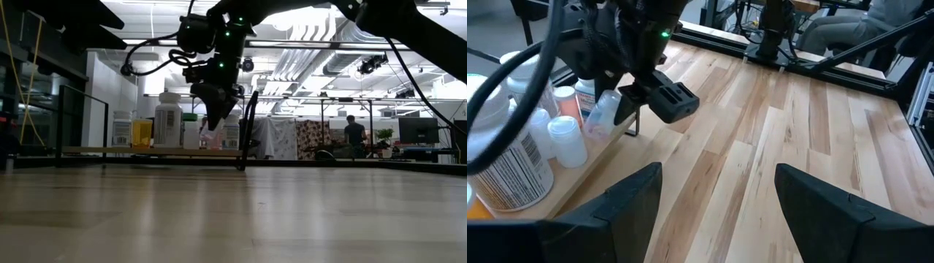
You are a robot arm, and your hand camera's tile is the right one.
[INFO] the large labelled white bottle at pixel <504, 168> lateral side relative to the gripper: Left
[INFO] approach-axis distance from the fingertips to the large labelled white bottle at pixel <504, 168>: 9.4cm
